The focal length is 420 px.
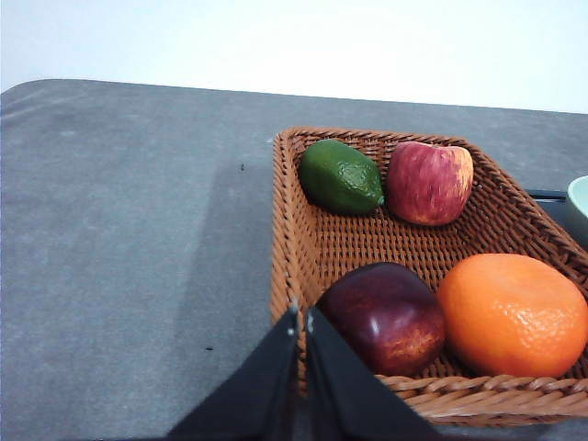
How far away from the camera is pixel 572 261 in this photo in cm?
26.3

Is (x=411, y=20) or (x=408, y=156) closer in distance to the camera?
(x=408, y=156)

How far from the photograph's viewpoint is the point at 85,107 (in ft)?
1.887

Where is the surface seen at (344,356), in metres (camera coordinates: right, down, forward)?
(0.009, 0.031, 0.095)

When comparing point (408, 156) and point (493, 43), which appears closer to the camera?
point (408, 156)

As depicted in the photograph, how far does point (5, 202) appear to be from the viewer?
1.202 feet

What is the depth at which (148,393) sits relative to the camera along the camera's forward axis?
22.8cm

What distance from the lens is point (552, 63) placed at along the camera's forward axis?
706mm

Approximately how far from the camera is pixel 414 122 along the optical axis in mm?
645

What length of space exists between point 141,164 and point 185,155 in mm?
49

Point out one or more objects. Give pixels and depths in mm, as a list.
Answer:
- dark red fruit (386, 317): 197 mm
- basket (289, 267): 223 mm
- orange fruit (513, 315): 206 mm
- green fruit (341, 176): 346 mm
- red-yellow apple (430, 182): 330 mm

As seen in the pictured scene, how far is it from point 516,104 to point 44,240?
74.7 centimetres

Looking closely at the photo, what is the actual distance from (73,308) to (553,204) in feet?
1.485

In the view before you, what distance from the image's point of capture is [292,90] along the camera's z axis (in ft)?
2.331

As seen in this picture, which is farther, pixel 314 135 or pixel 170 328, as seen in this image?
pixel 314 135

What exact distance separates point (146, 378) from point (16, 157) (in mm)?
332

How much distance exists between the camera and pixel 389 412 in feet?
0.245

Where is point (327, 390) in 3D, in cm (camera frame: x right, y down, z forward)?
(0.4, 3.4, 8.2)
